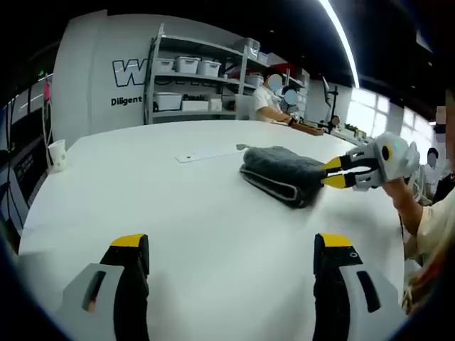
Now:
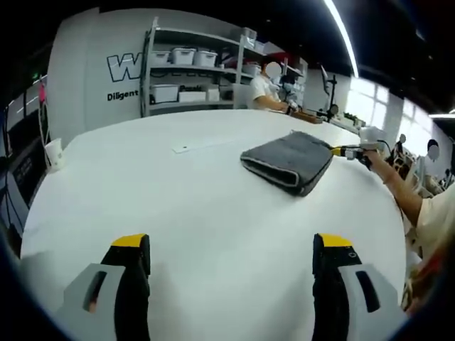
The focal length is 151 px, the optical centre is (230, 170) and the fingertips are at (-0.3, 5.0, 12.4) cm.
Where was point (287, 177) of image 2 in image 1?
[286, 191]
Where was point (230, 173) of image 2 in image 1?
[230, 184]
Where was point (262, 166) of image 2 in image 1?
[262, 179]
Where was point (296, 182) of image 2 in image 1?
[295, 196]
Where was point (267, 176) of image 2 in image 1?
[267, 189]
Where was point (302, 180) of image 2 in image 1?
[300, 193]
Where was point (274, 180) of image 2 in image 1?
[274, 193]
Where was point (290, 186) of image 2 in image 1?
[289, 200]
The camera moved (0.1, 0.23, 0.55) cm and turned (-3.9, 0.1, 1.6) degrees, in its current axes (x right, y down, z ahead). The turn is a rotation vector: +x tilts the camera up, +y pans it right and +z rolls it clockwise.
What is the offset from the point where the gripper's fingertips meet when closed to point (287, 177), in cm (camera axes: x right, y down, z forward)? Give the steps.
Match in image 1: (286, 191)
Lens distortion: small
Without the rotation = (286, 191) rotated by (3.9, -0.1, -1.6) degrees = (286, 179)
Disparity in y = 179 - 177 = 2 px, too small to triangulate
Estimated depth: about 26.3 cm
Right of the camera: about 10.5 cm
Down from the camera: about 1.3 cm
From the fingertips = (right, down, depth) - fingertips = (10.5, 1.3, 26.3) - (-0.3, 5.0, 12.4) = (10.8, -3.7, 13.9) cm
Between the fingers? no
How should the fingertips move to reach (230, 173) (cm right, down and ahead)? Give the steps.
Match in image 1: (230, 184)
Lens distortion: small
Without the rotation = (230, 184) rotated by (3.9, -0.1, -1.6) degrees = (230, 174)
Disparity in y = 174 - 173 = 1 px, too small to triangulate
Estimated depth: about 30.0 cm
Right of the camera = (x - centre x) * depth / focal length = (230 - 230) * 30.0 / 151 = 0.0 cm
Down from the camera = (y - centre y) * depth / focal length = (173 - 170) * 30.0 / 151 = 0.6 cm
From the fingertips = (right, down, depth) - fingertips = (0.0, 0.6, 30.0) - (-0.3, 5.0, 12.4) = (0.3, -4.4, 17.6) cm
Between the fingers? no
